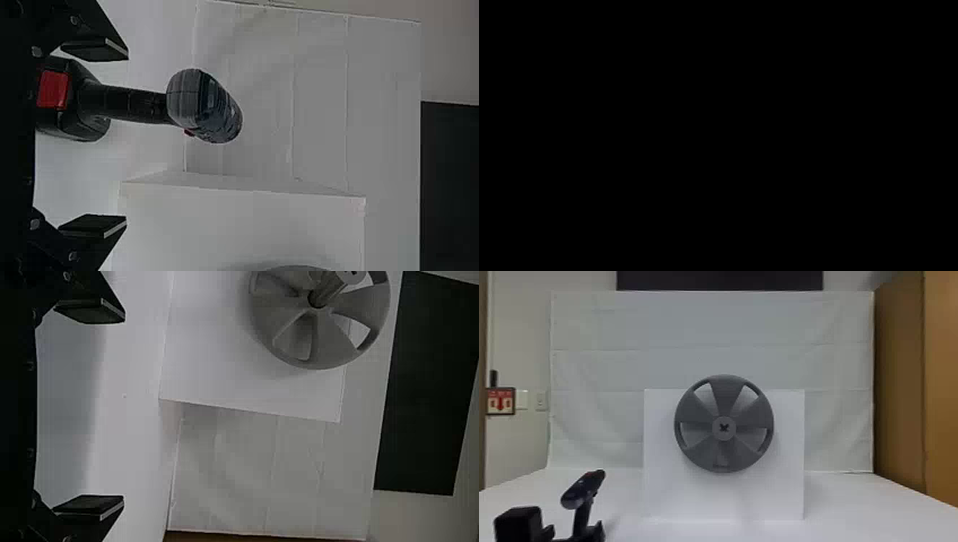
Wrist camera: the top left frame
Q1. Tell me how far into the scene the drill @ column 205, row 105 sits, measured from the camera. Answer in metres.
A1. 0.176 metres

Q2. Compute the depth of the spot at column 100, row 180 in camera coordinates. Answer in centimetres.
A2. 32.4 centimetres

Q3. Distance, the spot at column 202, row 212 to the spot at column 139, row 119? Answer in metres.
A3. 0.222 metres

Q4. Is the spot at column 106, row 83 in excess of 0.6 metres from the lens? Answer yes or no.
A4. No

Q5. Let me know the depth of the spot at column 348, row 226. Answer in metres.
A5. 0.398 metres

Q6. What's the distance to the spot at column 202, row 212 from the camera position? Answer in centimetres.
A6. 38.8 centimetres

